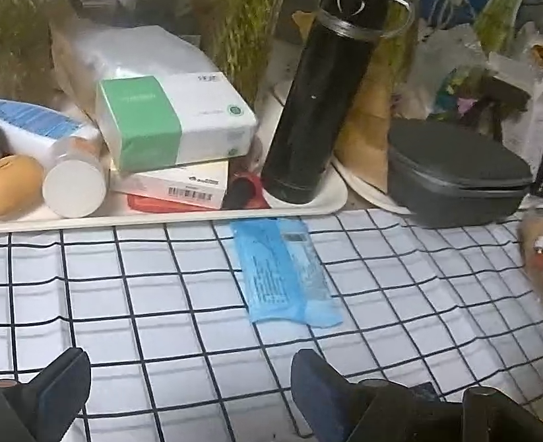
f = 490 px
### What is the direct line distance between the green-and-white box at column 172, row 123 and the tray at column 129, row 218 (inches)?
about 3.6 in

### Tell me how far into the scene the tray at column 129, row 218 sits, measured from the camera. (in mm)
about 410 mm

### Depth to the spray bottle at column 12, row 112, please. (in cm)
about 43.1 cm

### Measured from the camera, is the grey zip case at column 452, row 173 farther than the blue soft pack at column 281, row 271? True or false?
true

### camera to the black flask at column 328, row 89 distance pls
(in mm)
about 449 mm

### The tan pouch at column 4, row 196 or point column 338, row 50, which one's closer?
the tan pouch at column 4, row 196

